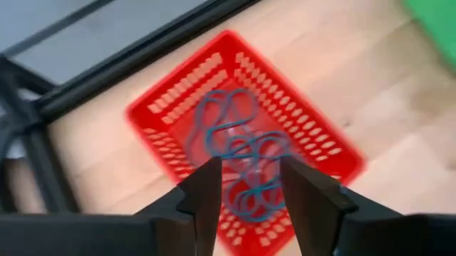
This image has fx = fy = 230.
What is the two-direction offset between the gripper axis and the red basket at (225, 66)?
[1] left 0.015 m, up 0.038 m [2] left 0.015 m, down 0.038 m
[1] left 0.015 m, up 0.038 m
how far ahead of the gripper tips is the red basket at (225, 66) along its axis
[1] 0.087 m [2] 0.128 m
[2] 0.128 m
